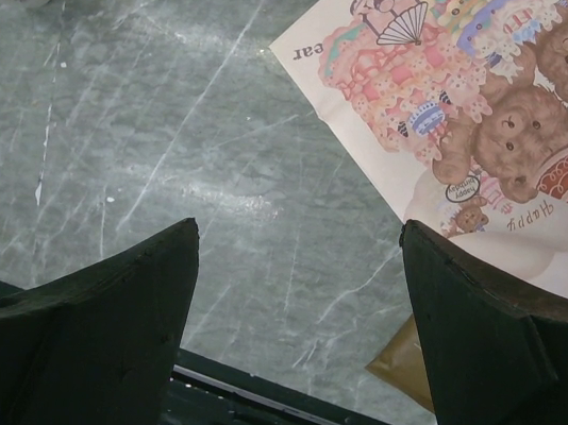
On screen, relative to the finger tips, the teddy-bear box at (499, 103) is higher.
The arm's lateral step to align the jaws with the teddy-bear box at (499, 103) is 11 cm to the right.
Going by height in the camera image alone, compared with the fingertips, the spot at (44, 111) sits higher.
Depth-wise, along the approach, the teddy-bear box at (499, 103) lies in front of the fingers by 10 cm.
